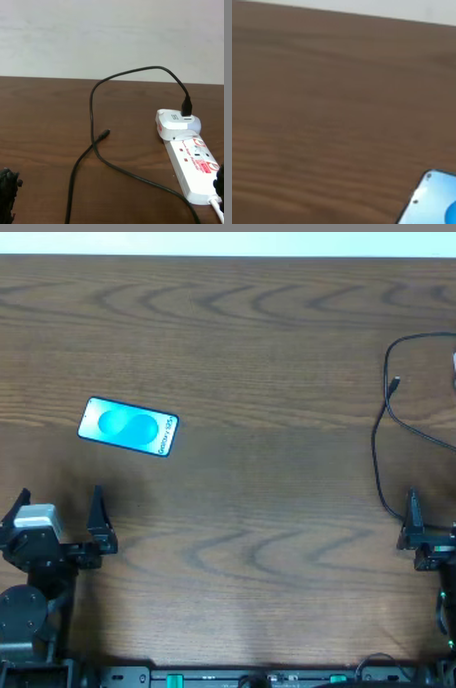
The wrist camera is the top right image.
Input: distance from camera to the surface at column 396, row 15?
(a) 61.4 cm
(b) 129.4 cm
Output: a
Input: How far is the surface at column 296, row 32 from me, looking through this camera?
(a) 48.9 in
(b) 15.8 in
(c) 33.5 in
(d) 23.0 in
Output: d
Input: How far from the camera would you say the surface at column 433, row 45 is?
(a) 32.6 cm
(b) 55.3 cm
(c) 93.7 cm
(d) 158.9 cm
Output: b
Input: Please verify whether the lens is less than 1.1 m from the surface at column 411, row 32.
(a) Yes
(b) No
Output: a
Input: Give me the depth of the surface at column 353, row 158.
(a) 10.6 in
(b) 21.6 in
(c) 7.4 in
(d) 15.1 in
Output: d
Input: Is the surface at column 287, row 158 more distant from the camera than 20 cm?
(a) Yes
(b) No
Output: a
